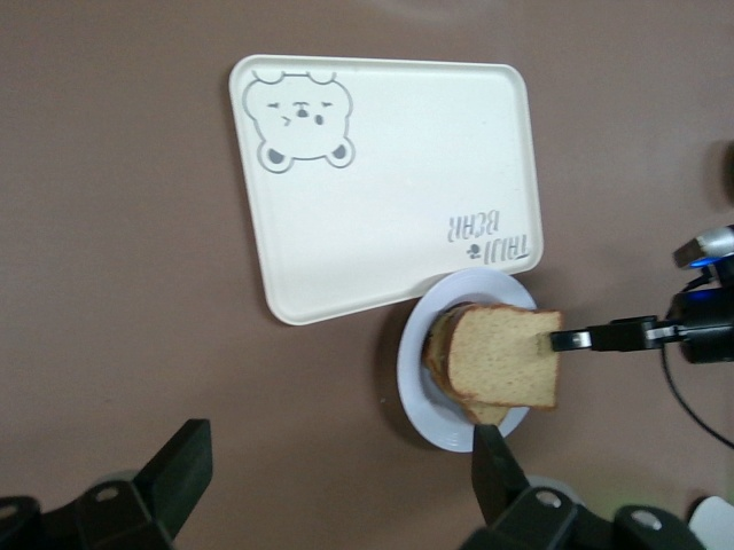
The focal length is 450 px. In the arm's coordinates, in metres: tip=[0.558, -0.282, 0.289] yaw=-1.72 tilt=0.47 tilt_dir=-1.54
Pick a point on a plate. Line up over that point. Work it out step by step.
Plate: pixel (437, 417)
Spot straight below the gripper: (224, 345)
Gap right in the picture ≈ 0.233 m
Gap up in the picture ≈ -0.102 m
Picture right, in the arm's axes = (cos(yaw), sin(yaw)) = (cos(-1.72), sin(-1.72)) = (-0.149, -0.989)
Picture up, in the arm's axes = (-sin(yaw), cos(yaw)) = (0.989, -0.149)
Move = gap right × picture right + gap up × picture up = 0.233 × (-0.149, -0.989) + (-0.102) × (0.989, -0.149) = (-0.136, -0.215) m
New position = tip + move = (0.558, -0.282) + (-0.136, -0.215) = (0.422, -0.497) m
Distance to move = √((-0.136)² + (-0.215)²) = 0.254 m
Lined up before the move (within 0.02 m)? 0.254 ≥ 0.02, so no
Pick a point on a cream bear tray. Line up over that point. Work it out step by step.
Cream bear tray: pixel (391, 182)
Spot straight below the gripper: (224, 345)
Gap right in the picture ≈ 0.186 m
Gap up in the picture ≈ 0.171 m
Picture right, in the arm's axes = (cos(yaw), sin(yaw)) = (cos(-1.72), sin(-1.72)) = (-0.149, -0.989)
Picture up, in the arm's axes = (-sin(yaw), cos(yaw)) = (0.989, -0.149)
Move = gap right × picture right + gap up × picture up = 0.186 × (-0.149, -0.989) + 0.171 × (0.989, -0.149) = (0.141, -0.209) m
New position = tip + move = (0.558, -0.282) + (0.141, -0.209) = (0.699, -0.491) m
Distance to move = √(0.141² + (-0.209)²) = 0.252 m
Lined up before the move (within 0.02 m)? 0.252 ≥ 0.02, so no
